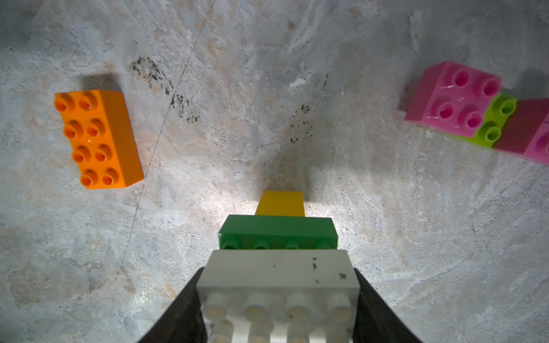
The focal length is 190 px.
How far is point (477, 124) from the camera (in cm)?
10.8
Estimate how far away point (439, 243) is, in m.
0.16
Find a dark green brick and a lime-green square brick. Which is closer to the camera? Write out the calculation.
Dark green brick: pixel (246, 231), depth ≈ 10.0 cm
Lime-green square brick: pixel (502, 107), depth ≈ 12.6 cm
Comparison: 10.0 < 12.6
Closer to the camera: dark green brick
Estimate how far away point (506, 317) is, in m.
0.18
